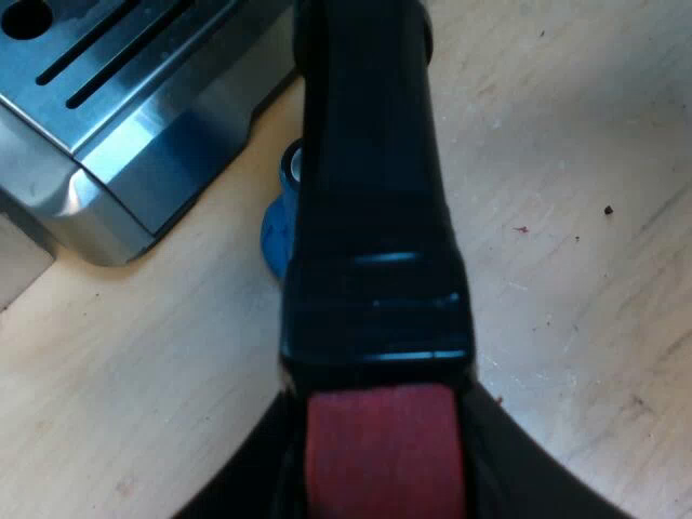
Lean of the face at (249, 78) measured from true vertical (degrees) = 8
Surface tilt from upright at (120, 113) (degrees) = 79
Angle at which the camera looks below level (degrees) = 69
